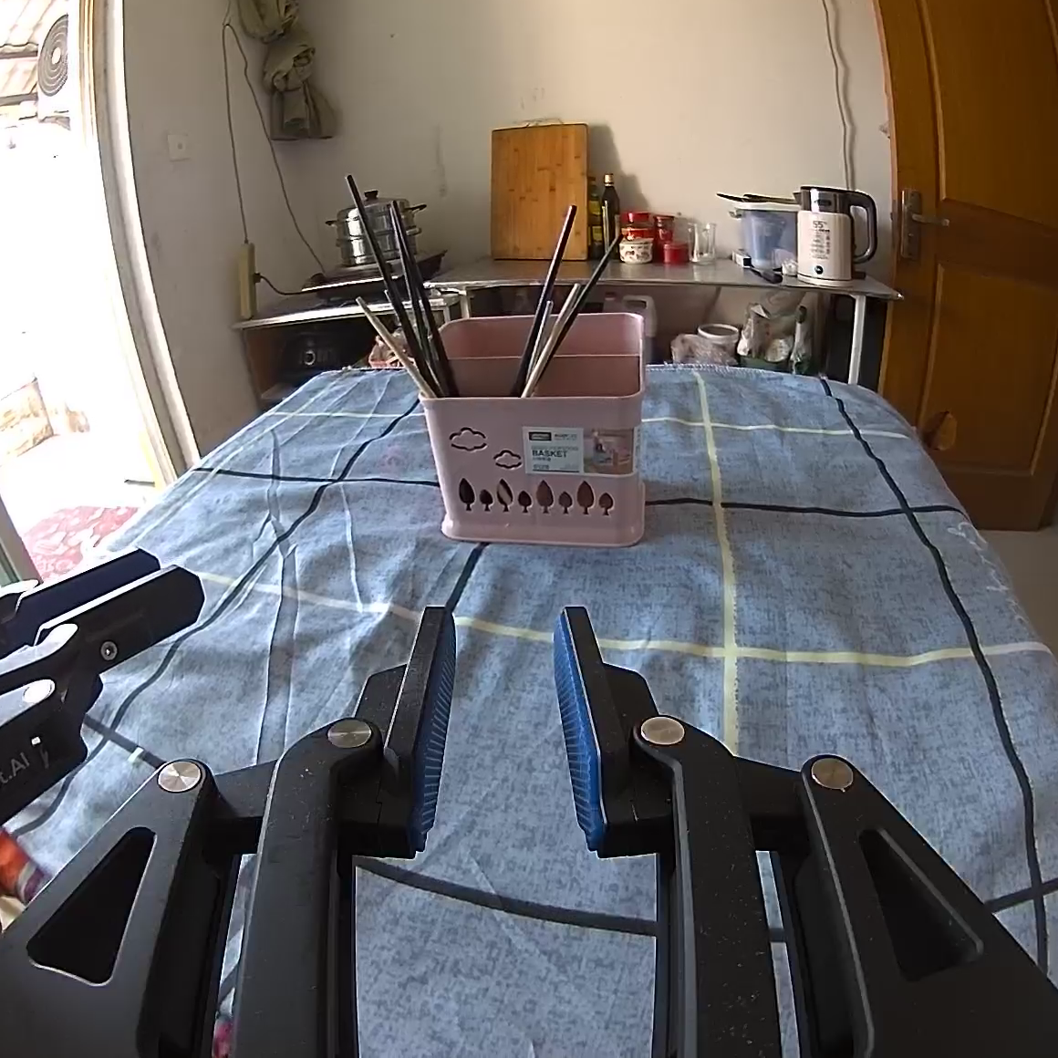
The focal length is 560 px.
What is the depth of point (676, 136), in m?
1.392
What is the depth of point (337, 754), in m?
0.071
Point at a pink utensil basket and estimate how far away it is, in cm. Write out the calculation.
Position in the image: (546, 467)
Edge pixels: (428, 429), (639, 429)
Span in pixels = 639 − 428 = 211 px
Real span ≈ 13.9 cm
Distance from the camera = focal length × real span / span in pixels = 560 × 13.9 / 211 = 36.9 cm
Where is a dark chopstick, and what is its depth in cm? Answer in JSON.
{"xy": [531, 343], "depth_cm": 33.8}
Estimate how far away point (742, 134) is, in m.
1.324
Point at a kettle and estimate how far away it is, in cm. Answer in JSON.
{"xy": [824, 212], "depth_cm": 102.7}
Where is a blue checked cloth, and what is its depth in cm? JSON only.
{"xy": [804, 598], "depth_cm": 30.0}
